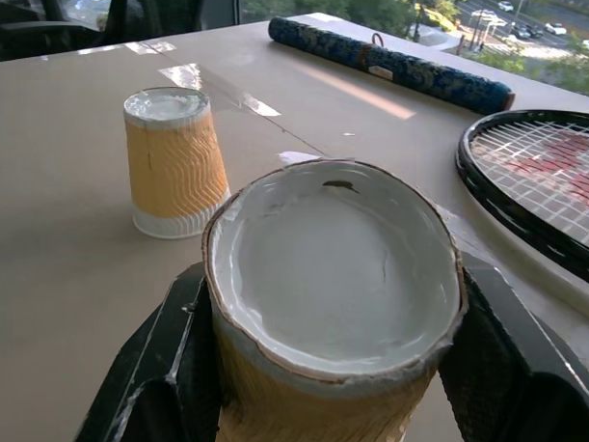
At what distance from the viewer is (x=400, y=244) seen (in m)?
0.075

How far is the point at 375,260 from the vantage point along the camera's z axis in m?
0.074

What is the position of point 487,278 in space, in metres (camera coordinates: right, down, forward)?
(0.036, 0.011, 0.071)

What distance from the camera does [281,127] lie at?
0.399 meters

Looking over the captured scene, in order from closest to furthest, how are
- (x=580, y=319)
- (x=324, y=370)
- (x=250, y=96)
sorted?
(x=324, y=370)
(x=580, y=319)
(x=250, y=96)

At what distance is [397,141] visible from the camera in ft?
1.260

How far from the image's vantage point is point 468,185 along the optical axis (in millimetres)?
315

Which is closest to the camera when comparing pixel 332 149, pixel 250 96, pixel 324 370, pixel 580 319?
pixel 324 370

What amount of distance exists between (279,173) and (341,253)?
0.021 meters

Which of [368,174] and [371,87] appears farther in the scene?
[371,87]

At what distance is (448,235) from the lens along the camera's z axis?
0.072 m

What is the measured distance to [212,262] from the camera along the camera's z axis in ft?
0.226

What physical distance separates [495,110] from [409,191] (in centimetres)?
43.9

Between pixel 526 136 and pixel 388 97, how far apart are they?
0.159 metres

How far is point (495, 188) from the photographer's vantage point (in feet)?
0.938

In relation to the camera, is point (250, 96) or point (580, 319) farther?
point (250, 96)

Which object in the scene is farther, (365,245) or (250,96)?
(250,96)

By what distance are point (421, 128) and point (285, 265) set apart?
0.379 meters

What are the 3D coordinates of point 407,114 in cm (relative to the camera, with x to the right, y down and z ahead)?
(12.9, -12.2, 43.7)

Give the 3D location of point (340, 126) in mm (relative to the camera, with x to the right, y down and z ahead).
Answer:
(49, -100, 405)

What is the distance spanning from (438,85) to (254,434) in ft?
1.608

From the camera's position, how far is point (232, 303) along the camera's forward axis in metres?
0.066

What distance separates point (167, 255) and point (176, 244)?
1.2 centimetres
